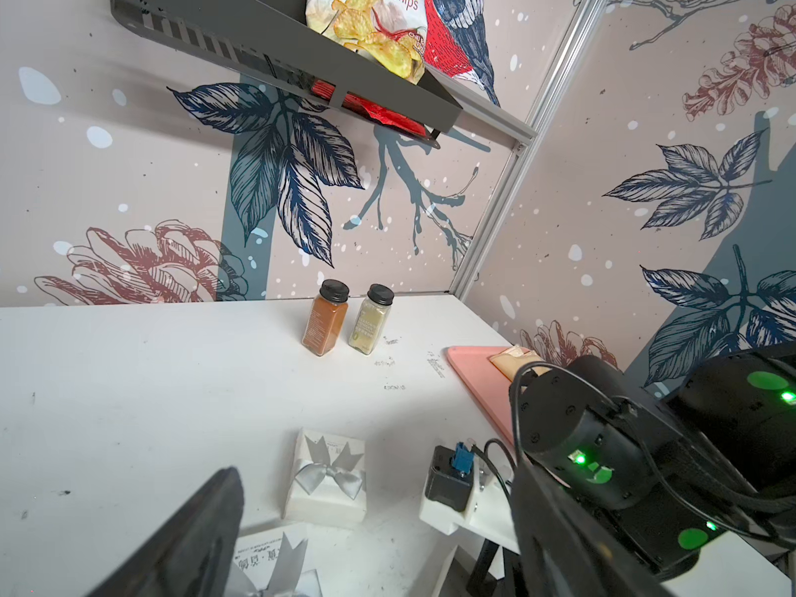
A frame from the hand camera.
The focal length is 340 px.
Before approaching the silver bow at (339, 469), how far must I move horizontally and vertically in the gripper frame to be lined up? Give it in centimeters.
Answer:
left 3.5; down 20.6
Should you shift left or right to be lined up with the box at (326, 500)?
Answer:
left
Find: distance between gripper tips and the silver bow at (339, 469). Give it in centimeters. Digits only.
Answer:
26.2
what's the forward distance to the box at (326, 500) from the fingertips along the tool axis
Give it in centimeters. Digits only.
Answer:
13.0
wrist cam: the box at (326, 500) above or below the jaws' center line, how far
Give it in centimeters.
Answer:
down 20.8
